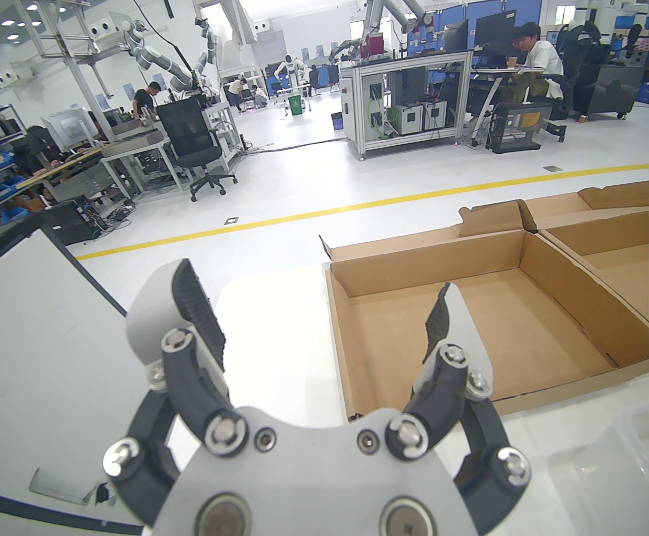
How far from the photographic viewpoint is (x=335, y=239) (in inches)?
70.37

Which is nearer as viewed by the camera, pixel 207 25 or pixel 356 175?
pixel 356 175

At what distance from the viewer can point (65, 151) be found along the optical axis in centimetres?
279.5

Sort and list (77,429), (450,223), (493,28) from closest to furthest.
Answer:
(77,429) → (450,223) → (493,28)

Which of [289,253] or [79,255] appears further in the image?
[79,255]

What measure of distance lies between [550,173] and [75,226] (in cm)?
476.1

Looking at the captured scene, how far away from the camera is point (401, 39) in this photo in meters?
3.189

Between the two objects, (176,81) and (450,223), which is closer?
(450,223)

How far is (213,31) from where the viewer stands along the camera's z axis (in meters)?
3.168

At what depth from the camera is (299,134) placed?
4.201m

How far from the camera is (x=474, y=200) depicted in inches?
73.16

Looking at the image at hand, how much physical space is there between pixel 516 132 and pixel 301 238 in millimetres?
2560

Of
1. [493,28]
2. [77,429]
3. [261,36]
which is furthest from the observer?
[261,36]

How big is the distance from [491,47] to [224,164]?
3150mm

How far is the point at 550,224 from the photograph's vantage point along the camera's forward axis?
1.189 feet

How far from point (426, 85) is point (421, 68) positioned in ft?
0.733

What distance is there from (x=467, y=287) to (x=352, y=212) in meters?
1.727

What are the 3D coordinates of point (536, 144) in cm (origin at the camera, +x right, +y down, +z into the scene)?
(231.5, -133.7, 237.8)

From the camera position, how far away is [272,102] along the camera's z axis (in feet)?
19.385

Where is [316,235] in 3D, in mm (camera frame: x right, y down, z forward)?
(2, -278, 1864)

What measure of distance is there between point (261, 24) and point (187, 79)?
144.68 inches

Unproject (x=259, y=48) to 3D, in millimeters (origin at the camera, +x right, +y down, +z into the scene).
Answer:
(-1272, -4986, 5169)

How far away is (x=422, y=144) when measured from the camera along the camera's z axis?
2.961 meters
